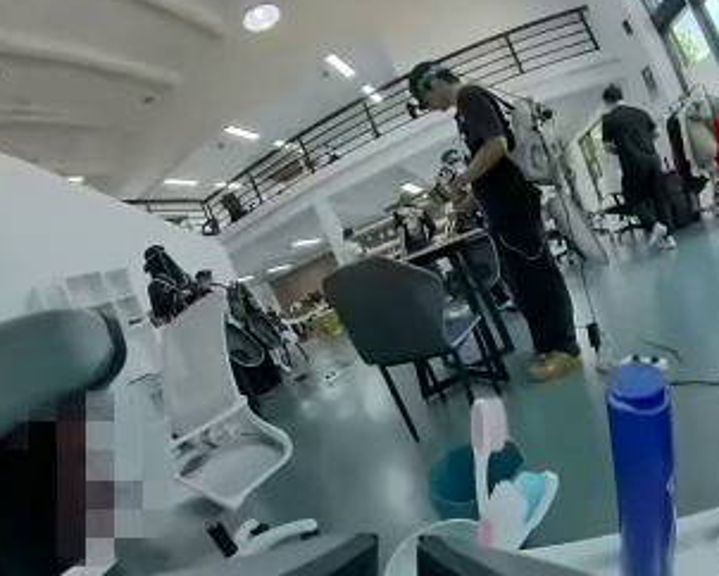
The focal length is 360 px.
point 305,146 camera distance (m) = 6.294
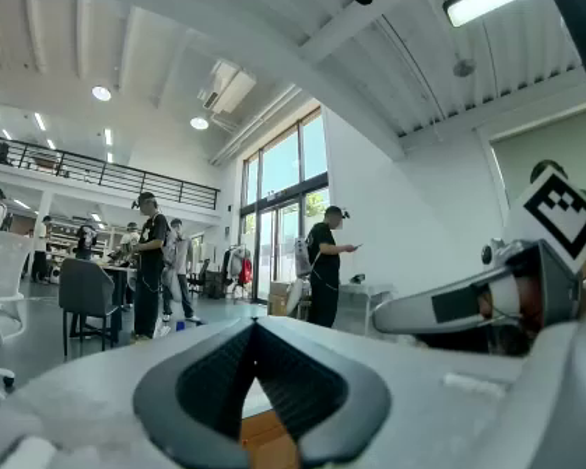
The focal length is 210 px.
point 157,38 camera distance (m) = 2.935
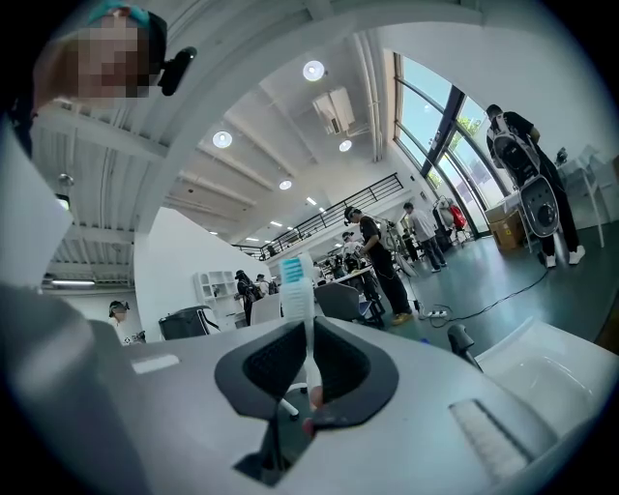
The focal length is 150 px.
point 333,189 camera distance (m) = 6.145
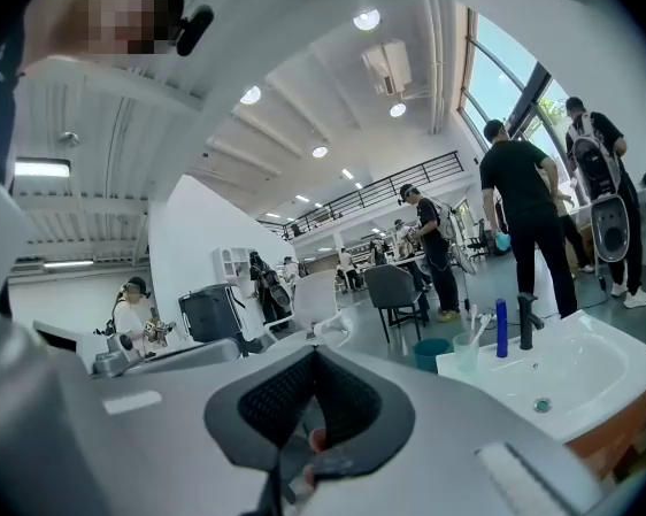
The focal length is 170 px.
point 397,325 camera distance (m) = 1.932
